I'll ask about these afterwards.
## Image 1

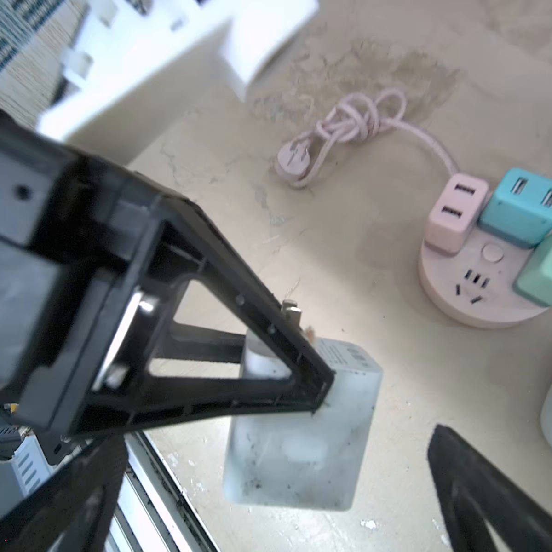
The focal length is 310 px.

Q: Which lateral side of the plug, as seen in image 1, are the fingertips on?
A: left
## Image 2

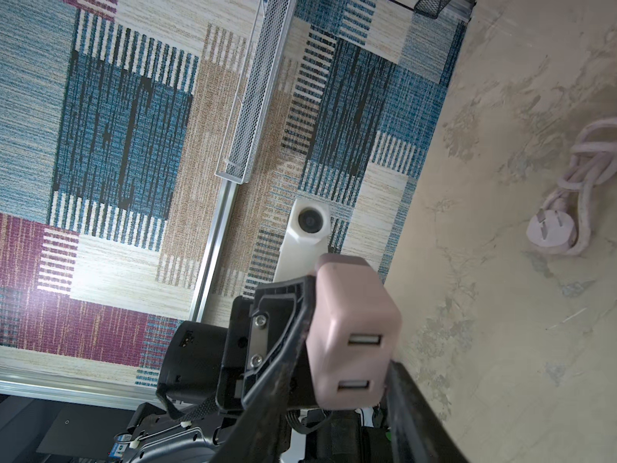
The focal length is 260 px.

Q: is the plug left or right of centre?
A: right
